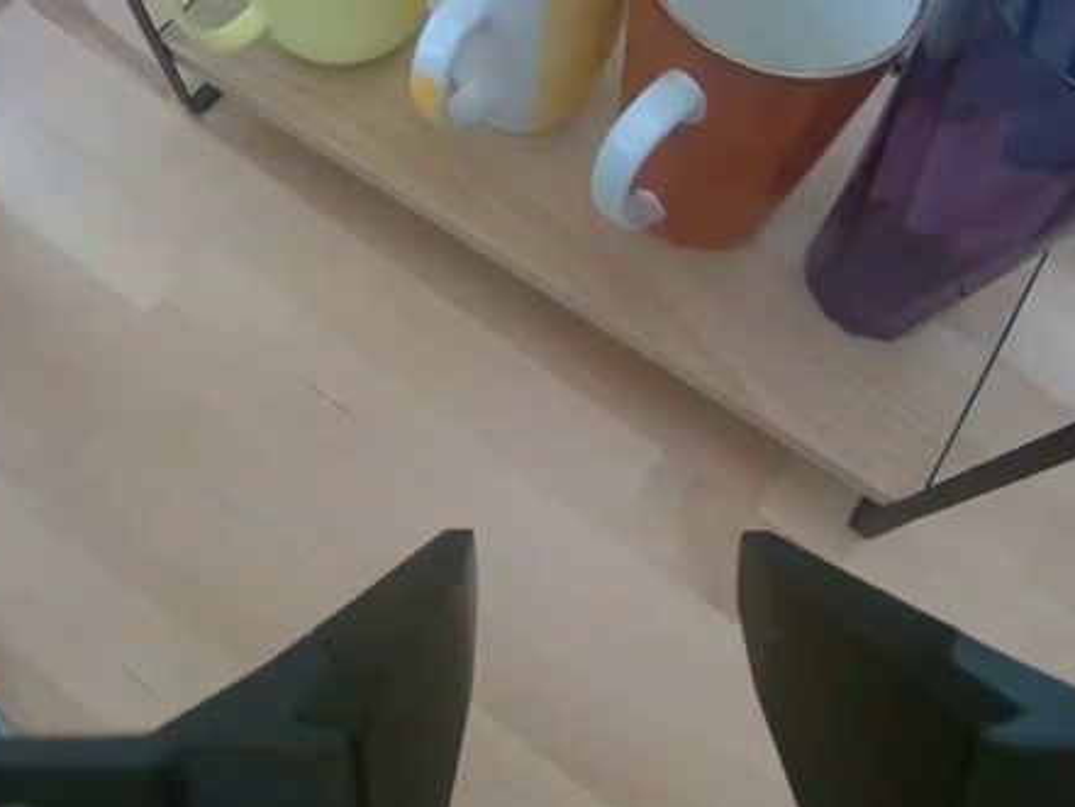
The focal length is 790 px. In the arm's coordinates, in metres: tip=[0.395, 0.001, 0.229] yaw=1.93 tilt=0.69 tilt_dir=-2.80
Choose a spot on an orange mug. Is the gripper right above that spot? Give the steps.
Orange mug: pixel (749, 74)
Spot straight below the gripper: (566, 665)
Gap right in the image ≈ 0.052 m
Gap up in the image ≈ 0.166 m
Image right, in the arm's axes = (cos(yaw), sin(yaw)) = (cos(1.93), sin(1.93)) = (-0.352, 0.936)
Image up, in the arm's axes = (-sin(yaw), cos(yaw)) = (-0.936, -0.352)
Move = gap right · image right + gap up · image up = 0.052 · (-0.352, 0.936) + 0.166 · (-0.936, -0.352) = (-0.174, -0.010) m
New position = tip + move = (0.395, 0.001) + (-0.174, -0.010) = (0.221, -0.009) m
Length of the move = √((-0.174)² + (-0.010)²) = 0.174 m
Lined up (within 0.02 m)? 0.174 ≥ 0.02, so no
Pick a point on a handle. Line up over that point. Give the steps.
Handle: pixel (666, 108)
Spot straight below the gripper: (566, 665)
Gap right in the image ≈ 0.028 m
Gap up in the image ≈ 0.163 m
Image right, in the arm's axes = (cos(yaw), sin(yaw)) = (cos(1.93), sin(1.93)) = (-0.352, 0.936)
Image up, in the arm's axes = (-sin(yaw), cos(yaw)) = (-0.936, -0.352)
Move = gap right · image right + gap up · image up = 0.028 · (-0.352, 0.936) + 0.163 · (-0.936, -0.352) = (-0.162, -0.031) m
New position = tip + move = (0.395, 0.001) + (-0.162, -0.031) = (0.233, -0.030) m
Length of the move = √((-0.162)² + (-0.031)²) = 0.165 m
Already lined up (within 0.02 m)? 0.165 ≥ 0.02, so no
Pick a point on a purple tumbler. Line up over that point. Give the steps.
Purple tumbler: pixel (1064, 96)
Spot straight below the gripper: (566, 665)
Gap right in the image ≈ 0.130 m
Gap up in the image ≈ 0.138 m
Image right, in the arm's axes = (cos(yaw), sin(yaw)) = (cos(1.93), sin(1.93)) = (-0.352, 0.936)
Image up, in the arm's axes = (-sin(yaw), cos(yaw)) = (-0.936, -0.352)
Move = gap right · image right + gap up · image up = 0.130 · (-0.352, 0.936) + 0.138 · (-0.936, -0.352) = (-0.175, 0.073) m
New position = tip + move = (0.395, 0.001) + (-0.175, 0.073) = (0.220, 0.074) m
Length of the move = √((-0.175)² + 0.073²) = 0.190 m
Already lined up (within 0.02 m)? 0.190 ≥ 0.02, so no
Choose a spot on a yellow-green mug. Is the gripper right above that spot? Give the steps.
Yellow-green mug: pixel (332, 45)
Spot straight below the gripper: (566, 665)
Gap right in the image ≈ -0.107 m
Gap up in the image ≈ 0.268 m
Image right, in the arm's axes = (cos(yaw), sin(yaw)) = (cos(1.93), sin(1.93)) = (-0.352, 0.936)
Image up, in the arm's axes = (-sin(yaw), cos(yaw)) = (-0.936, -0.352)
Move = gap right · image right + gap up · image up = -0.107 · (-0.352, 0.936) + 0.268 · (-0.936, -0.352) = (-0.213, -0.194) m
New position = tip + move = (0.395, 0.001) + (-0.213, -0.194) = (0.182, -0.193) m
Length of the move = √((-0.213)² + (-0.194)²) = 0.288 m
Lined up (within 0.02 m)? 0.288 ≥ 0.02, so no
